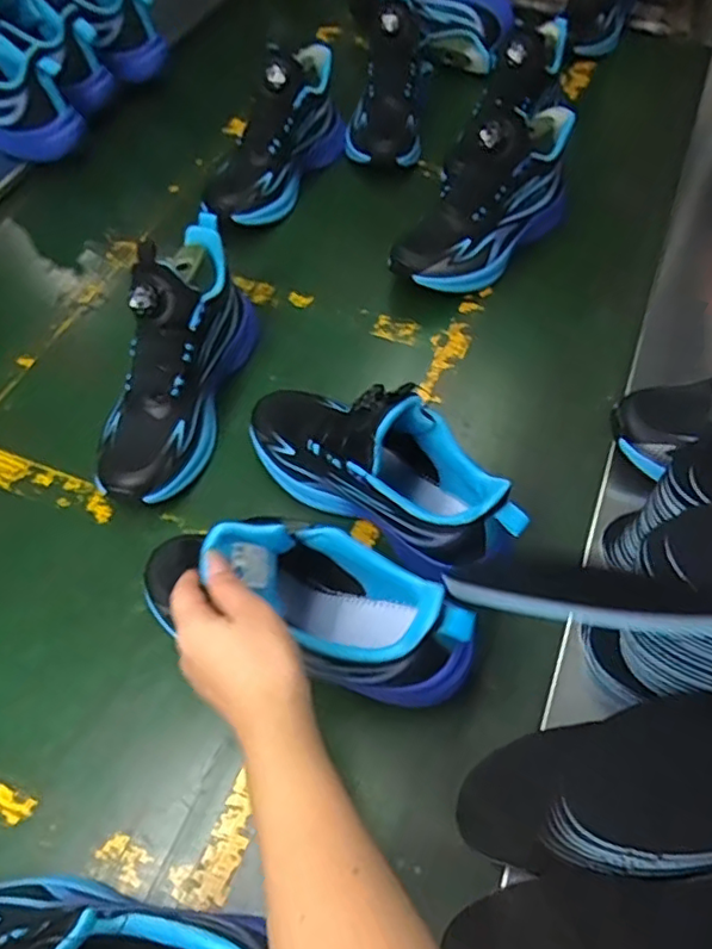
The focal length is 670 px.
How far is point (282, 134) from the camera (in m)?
0.800
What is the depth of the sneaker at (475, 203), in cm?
72.9
